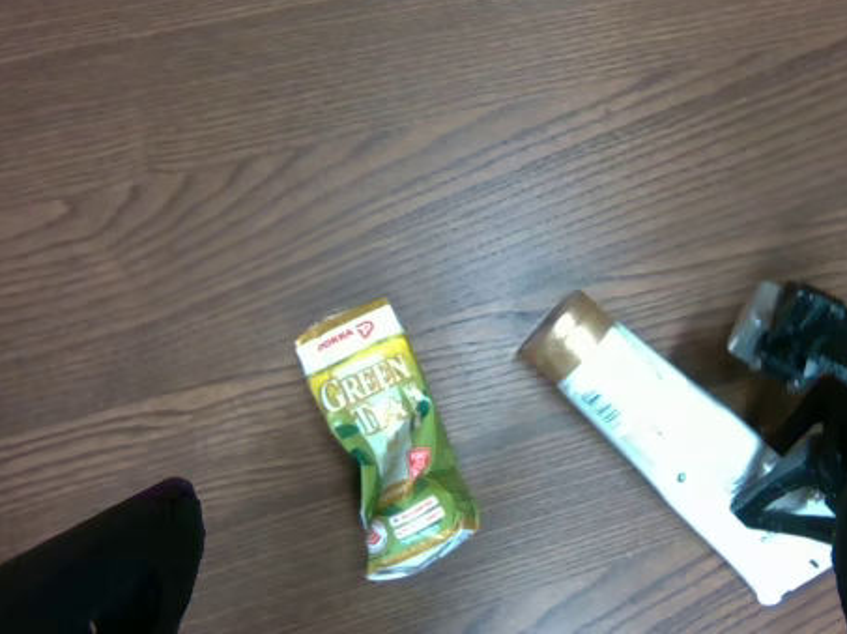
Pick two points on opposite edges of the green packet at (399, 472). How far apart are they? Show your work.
True span: about 12.7 cm
Opposite edges: (350, 311), (428, 563)
Span in pixels = sqrt((428 - 350)^2 + (563 - 311)^2) = 264 px
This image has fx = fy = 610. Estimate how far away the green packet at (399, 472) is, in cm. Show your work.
Distance = focal length * true span / span in pixels = 610 * 12.7 / 264 = 29.3 cm
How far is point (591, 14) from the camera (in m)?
0.40
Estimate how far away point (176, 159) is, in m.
0.35
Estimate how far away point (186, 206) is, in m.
0.35
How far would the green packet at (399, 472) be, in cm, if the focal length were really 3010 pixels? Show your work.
Distance = focal length * true span / span in pixels = 3010 * 12.7 / 264 = 144.8 cm
